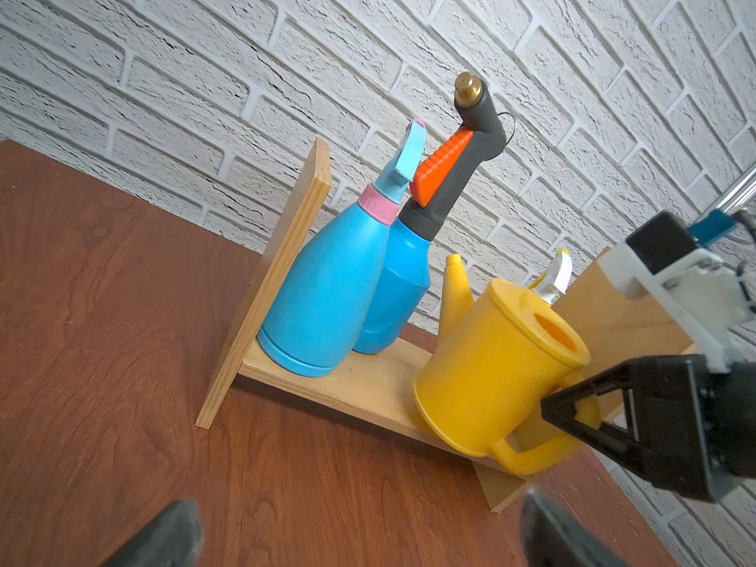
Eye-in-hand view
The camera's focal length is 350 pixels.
Question: whats the distance to the yellow watering can at pixel <490, 368> from the gripper fingers
Answer: About 212 mm.

